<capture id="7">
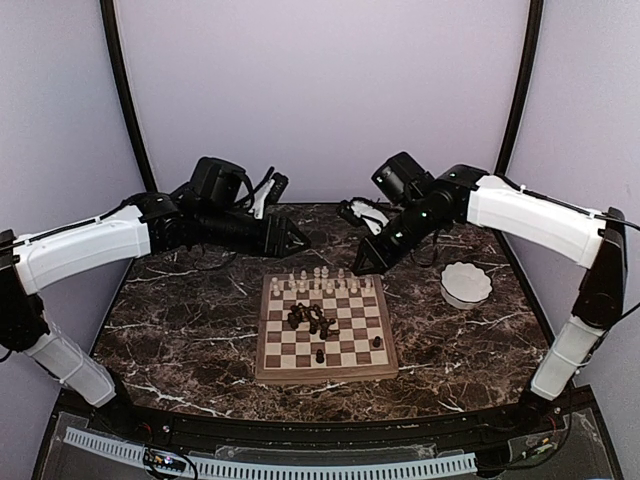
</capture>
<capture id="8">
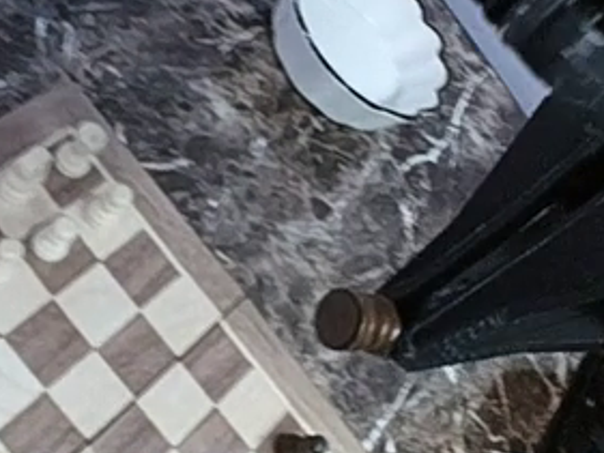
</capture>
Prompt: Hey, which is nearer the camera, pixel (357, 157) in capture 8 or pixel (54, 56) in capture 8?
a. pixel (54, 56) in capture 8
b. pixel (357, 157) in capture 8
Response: a

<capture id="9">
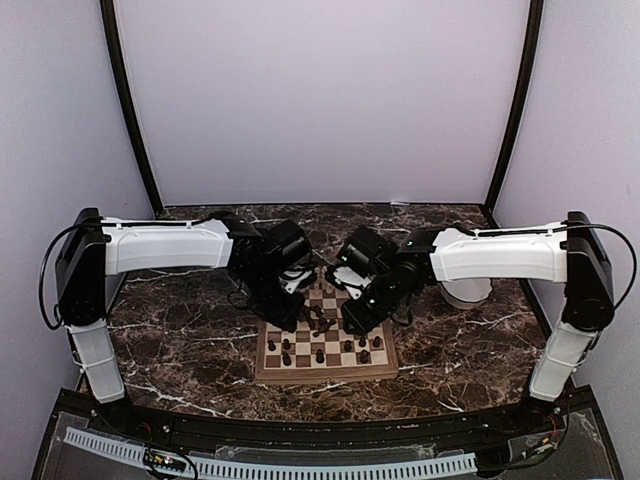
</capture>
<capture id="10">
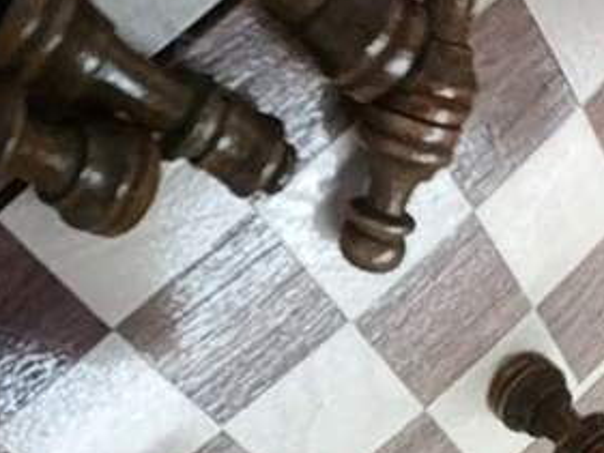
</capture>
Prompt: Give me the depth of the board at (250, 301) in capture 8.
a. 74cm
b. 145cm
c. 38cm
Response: c

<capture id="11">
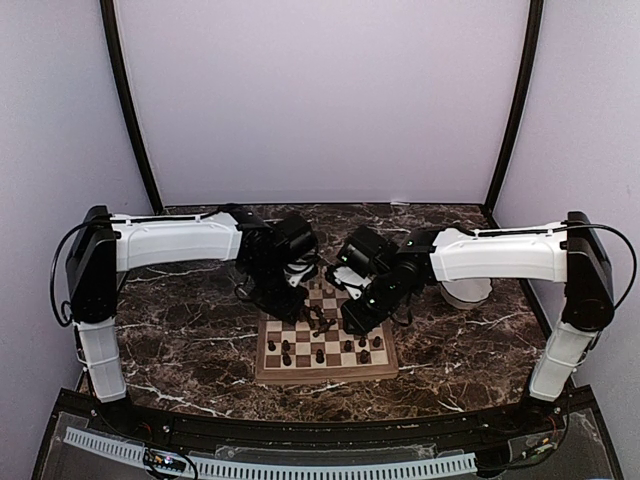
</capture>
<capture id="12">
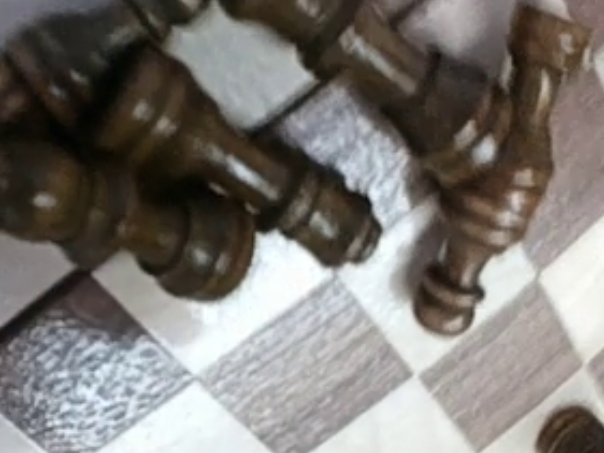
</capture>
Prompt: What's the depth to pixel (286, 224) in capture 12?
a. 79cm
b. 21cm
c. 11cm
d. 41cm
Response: c

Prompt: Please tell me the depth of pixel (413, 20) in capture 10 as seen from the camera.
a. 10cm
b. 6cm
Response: a

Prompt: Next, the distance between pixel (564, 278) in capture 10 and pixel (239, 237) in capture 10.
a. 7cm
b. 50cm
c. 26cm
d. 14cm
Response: a

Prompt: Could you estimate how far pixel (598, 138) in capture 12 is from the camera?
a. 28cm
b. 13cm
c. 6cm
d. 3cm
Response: b

